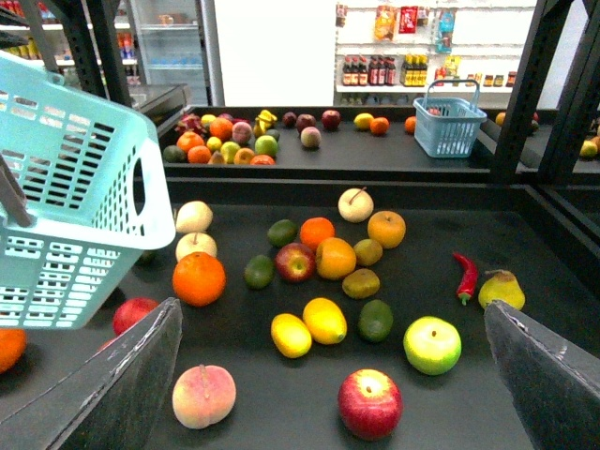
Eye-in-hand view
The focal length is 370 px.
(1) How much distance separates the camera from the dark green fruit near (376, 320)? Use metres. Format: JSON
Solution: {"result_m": 0.616}
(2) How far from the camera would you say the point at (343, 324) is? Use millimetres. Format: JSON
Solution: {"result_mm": 614}
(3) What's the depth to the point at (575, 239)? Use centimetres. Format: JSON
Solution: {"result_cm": 79.5}
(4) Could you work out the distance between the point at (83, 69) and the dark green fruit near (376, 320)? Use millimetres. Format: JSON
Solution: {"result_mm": 910}
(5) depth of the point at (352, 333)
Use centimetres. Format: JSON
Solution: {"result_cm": 64.6}
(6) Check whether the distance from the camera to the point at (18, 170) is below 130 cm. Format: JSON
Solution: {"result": true}
